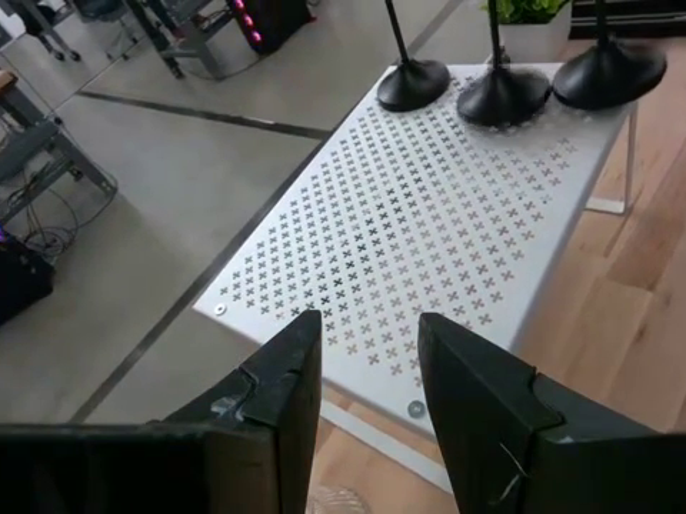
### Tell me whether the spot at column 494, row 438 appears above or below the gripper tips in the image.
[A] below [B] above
A

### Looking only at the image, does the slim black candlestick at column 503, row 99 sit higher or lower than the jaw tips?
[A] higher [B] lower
A

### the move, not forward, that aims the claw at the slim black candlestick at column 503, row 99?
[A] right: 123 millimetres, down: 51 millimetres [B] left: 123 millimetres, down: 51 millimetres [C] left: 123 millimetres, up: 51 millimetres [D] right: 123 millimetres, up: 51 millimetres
D

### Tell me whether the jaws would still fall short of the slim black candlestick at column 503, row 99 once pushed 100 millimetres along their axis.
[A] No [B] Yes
B

